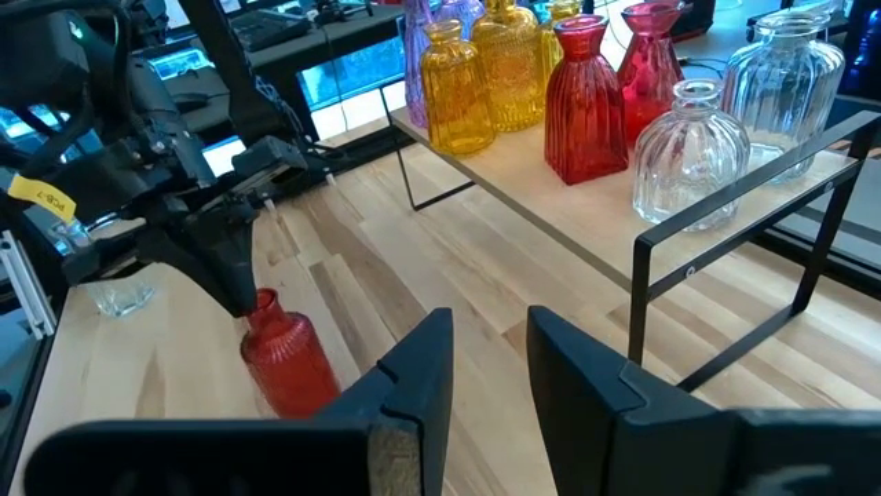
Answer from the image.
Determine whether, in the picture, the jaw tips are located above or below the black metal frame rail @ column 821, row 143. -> below
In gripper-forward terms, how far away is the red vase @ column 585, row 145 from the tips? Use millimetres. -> 246 mm
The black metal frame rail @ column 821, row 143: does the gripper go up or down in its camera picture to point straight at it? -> up
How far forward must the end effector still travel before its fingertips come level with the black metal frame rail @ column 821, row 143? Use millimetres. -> 180 mm
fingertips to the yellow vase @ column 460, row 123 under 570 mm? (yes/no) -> yes
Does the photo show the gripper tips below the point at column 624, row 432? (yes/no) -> no
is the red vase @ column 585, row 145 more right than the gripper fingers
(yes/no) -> yes
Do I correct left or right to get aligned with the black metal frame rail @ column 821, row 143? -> right
